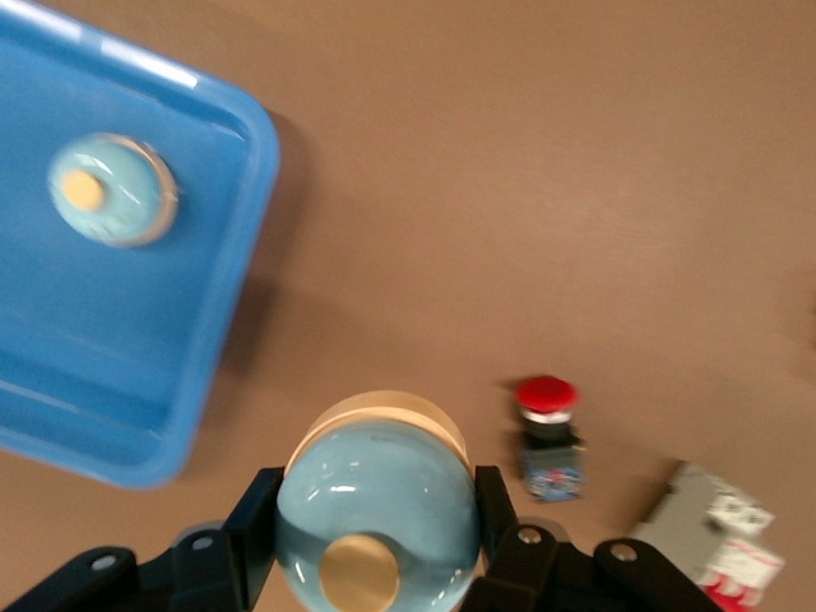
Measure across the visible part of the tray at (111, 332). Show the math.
True span ≈ 26.6 cm
Edge pixels: (139, 47), (139, 487)
Span in the image = 487 - 47 = 440 px
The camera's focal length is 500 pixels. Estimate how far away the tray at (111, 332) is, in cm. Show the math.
Depth = focal length × true span / span in the image = 500 × 26.6 / 440 = 30.2 cm
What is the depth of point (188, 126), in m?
0.30
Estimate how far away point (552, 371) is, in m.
0.34
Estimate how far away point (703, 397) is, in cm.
34.3
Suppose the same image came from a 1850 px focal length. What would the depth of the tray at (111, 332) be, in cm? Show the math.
Depth = focal length × true span / span in the image = 1850 × 26.6 / 440 = 111.8 cm
